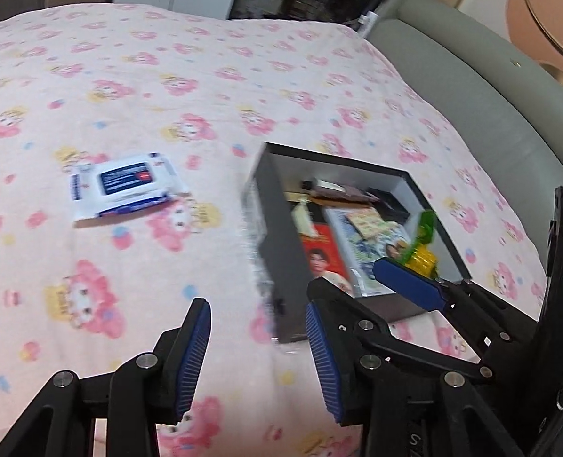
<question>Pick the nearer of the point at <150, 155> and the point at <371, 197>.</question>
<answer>the point at <150, 155></answer>
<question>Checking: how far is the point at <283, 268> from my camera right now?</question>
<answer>0.31m</answer>
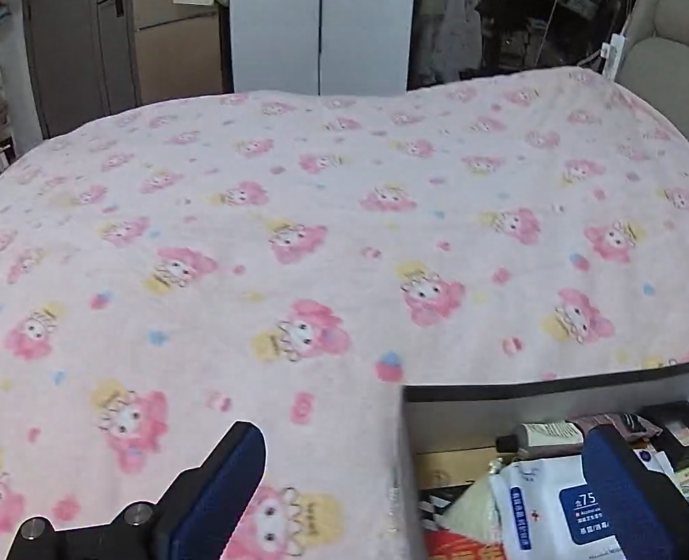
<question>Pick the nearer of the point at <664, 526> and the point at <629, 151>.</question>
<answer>the point at <664, 526></answer>
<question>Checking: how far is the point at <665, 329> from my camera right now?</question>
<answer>0.39m</answer>
